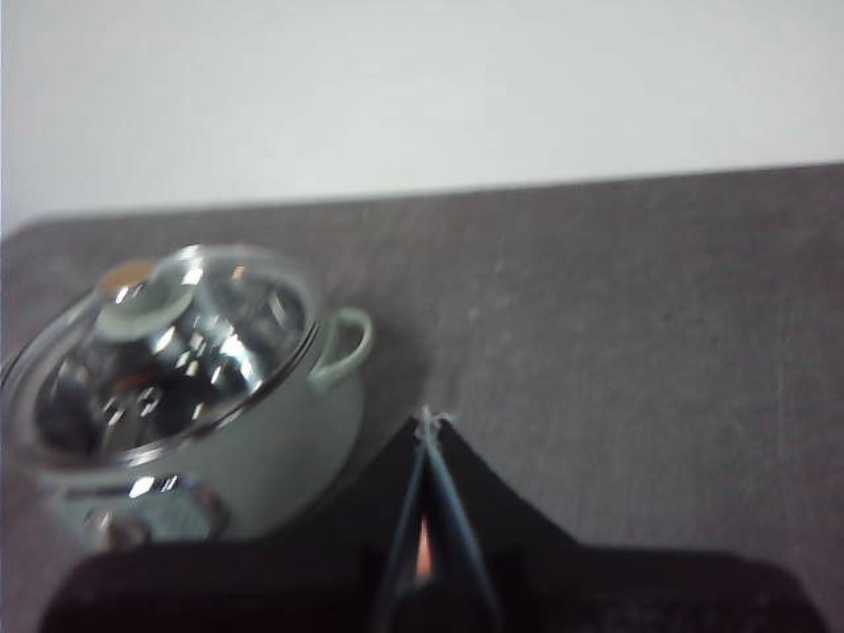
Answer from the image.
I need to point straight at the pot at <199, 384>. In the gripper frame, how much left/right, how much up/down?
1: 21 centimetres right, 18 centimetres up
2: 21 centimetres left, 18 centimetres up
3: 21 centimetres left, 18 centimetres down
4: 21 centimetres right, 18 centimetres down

3

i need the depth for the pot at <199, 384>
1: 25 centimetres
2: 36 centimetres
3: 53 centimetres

3

